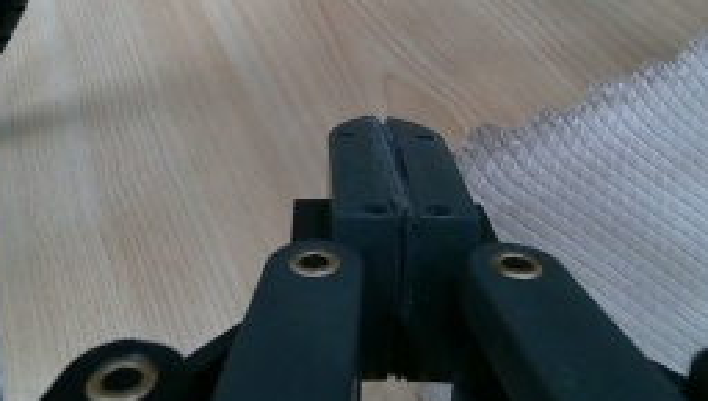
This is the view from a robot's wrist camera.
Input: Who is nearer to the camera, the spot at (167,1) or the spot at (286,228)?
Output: The spot at (286,228)
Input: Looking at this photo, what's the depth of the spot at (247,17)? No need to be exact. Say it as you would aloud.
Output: Two hundred twenty-six millimetres
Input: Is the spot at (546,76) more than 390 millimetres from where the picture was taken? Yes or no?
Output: No
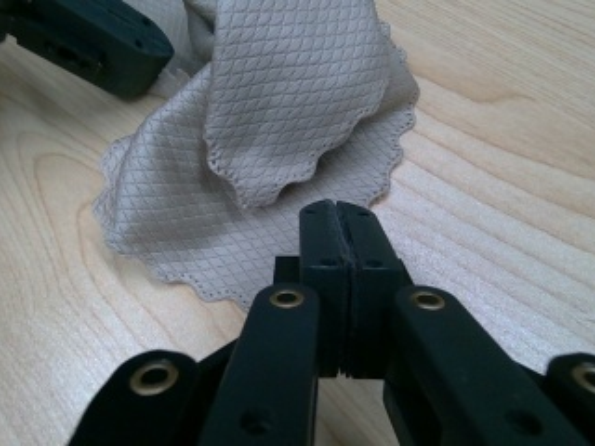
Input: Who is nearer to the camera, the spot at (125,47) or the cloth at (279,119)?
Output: The cloth at (279,119)
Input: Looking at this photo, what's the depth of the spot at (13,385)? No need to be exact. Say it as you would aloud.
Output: One hundred five millimetres
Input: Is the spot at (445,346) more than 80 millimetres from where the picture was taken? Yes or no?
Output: No
